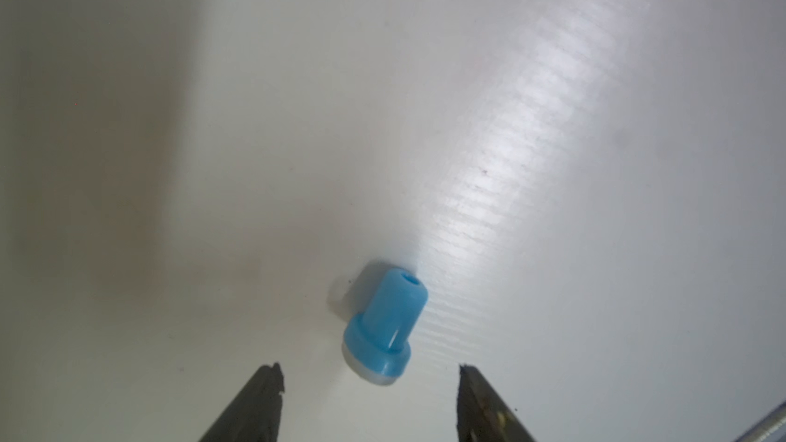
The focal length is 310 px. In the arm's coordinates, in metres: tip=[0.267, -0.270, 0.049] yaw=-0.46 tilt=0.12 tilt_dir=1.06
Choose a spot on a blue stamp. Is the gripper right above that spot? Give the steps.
Blue stamp: pixel (384, 318)
Going straight down, the gripper lands at: (368, 342)
Offset right in the image: about 0.006 m
Offset up in the image: about 0.008 m
Image right, in the arm's axes = (cos(yaw), sin(yaw)) = (cos(-0.46), sin(-0.46)) = (0.896, -0.444)
Image up, in the arm's axes = (-sin(yaw), cos(yaw)) = (0.444, 0.896)
Move = offset right * image right + offset up * image up = 0.006 * (0.896, -0.444) + 0.008 * (0.444, 0.896) = (0.009, 0.005) m
New position = tip + move = (0.267, -0.270) + (0.009, 0.005) = (0.276, -0.265) m
Distance to move = sqrt(0.009^2 + 0.005^2) = 0.010 m
Lined up (within 0.02 m)? 0.010 < 0.02, so yes
